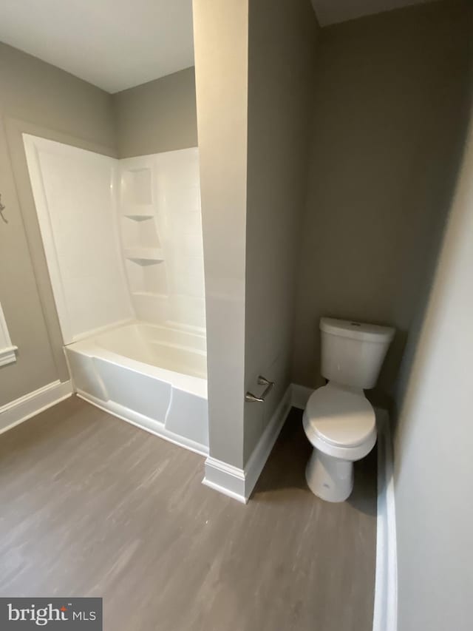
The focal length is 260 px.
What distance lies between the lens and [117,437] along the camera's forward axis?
5.61ft

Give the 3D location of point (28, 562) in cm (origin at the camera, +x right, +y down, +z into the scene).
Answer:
(-87, 103, 108)

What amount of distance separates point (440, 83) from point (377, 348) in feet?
4.26

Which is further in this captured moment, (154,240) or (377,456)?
(154,240)

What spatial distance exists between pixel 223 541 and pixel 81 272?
6.76 feet

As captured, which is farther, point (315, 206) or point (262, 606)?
point (315, 206)

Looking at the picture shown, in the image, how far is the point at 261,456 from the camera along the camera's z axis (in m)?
1.47

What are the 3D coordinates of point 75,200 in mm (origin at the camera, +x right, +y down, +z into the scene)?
(-1254, -890, 1998)

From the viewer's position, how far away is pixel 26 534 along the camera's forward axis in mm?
1175

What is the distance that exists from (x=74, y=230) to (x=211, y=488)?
2058mm

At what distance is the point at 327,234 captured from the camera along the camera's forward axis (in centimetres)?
159

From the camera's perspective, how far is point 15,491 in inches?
53.6

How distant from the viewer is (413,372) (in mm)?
1223

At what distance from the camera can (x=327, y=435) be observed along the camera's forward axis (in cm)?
119

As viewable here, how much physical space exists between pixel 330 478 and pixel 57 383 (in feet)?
6.74

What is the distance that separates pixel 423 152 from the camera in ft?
4.23

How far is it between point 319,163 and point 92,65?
5.51ft

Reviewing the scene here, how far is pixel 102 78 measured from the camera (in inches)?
74.2

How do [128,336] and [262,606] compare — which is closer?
[262,606]

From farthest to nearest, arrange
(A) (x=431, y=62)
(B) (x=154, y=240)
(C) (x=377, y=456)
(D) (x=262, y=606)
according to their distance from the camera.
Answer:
(B) (x=154, y=240), (C) (x=377, y=456), (A) (x=431, y=62), (D) (x=262, y=606)

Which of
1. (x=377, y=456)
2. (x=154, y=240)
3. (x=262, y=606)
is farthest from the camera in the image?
(x=154, y=240)

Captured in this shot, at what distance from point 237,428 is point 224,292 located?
0.65 meters

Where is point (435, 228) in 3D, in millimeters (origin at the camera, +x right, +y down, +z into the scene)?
(1022, -447, 1319)
